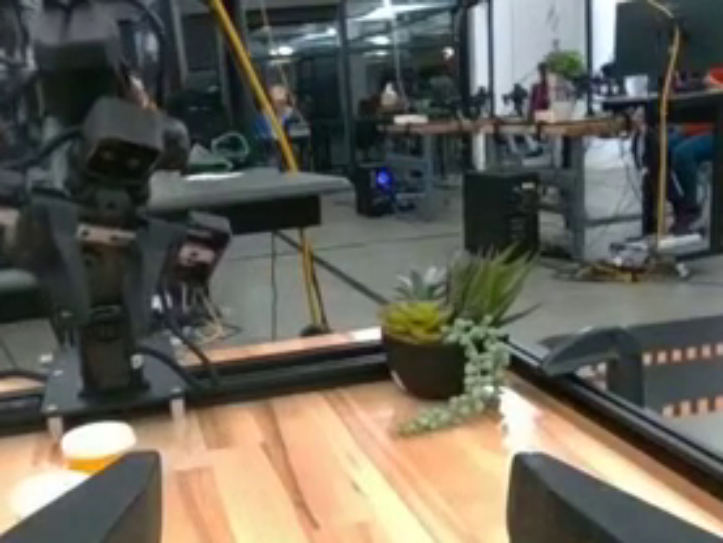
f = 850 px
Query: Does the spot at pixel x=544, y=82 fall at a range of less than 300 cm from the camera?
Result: nope
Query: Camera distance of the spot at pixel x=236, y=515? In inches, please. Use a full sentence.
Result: Seen from the camera, the spot at pixel x=236, y=515 lies at a depth of 21 in.
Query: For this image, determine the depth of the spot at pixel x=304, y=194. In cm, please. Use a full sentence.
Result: In this image, the depth of the spot at pixel x=304, y=194 is roughly 132 cm.
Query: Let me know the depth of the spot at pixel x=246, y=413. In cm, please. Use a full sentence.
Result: From where the picture was taken, the spot at pixel x=246, y=413 is about 72 cm away.
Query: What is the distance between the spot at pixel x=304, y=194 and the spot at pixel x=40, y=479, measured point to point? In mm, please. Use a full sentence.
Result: From the spot at pixel x=304, y=194 to the spot at pixel x=40, y=479 it is 789 mm.
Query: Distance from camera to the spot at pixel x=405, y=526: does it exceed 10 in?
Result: yep
